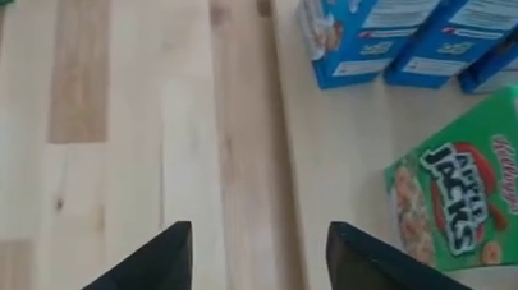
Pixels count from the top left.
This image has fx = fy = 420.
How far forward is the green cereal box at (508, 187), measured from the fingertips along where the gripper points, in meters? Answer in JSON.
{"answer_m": 0.060}
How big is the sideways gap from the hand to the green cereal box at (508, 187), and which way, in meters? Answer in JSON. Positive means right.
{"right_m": 0.107}
